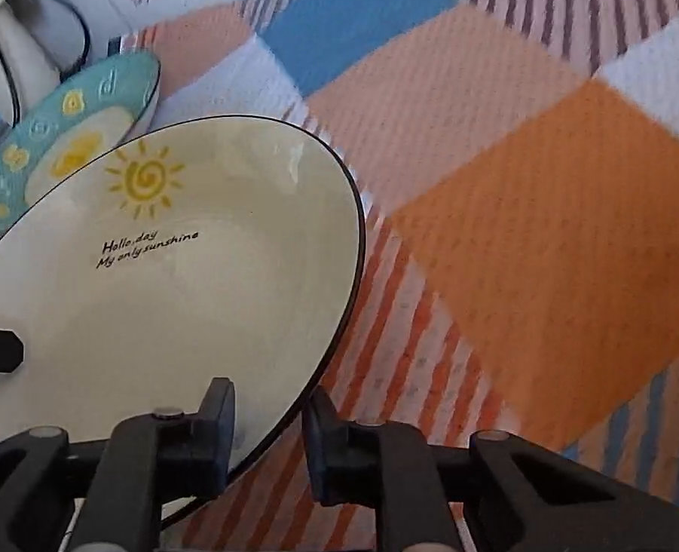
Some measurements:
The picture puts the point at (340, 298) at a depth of 15.2 cm.
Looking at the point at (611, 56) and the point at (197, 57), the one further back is the point at (197, 57).
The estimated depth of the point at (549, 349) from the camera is 17.1 cm.
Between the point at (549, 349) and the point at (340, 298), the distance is 7.3 cm.
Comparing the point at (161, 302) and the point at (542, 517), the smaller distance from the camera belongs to the point at (542, 517).
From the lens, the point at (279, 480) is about 18.1 cm away.
